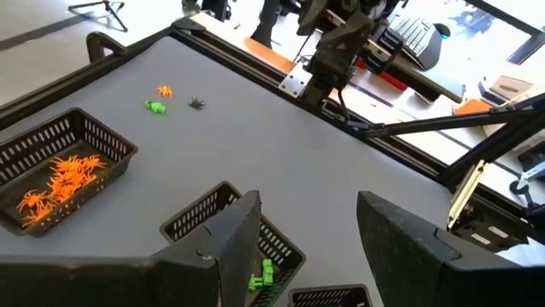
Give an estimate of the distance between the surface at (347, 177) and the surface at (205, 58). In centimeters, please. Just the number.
42.1

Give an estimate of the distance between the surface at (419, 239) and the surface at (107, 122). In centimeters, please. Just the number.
50.1

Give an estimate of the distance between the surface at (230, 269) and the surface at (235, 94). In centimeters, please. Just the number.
56.4

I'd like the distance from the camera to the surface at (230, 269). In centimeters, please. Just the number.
6.7

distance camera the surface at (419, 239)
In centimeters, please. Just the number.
6.6

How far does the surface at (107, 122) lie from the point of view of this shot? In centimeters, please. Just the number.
45.2

